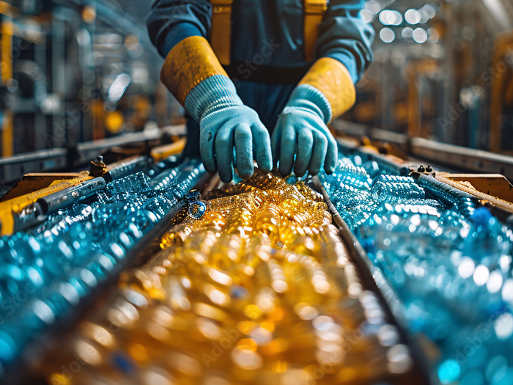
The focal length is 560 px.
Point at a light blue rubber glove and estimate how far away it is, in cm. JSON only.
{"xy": [228, 130], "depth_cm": 93.8}
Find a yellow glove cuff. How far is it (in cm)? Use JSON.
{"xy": [189, 66], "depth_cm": 109.7}
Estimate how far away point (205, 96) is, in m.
1.062
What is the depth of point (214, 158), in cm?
97.3
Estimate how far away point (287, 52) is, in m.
1.332
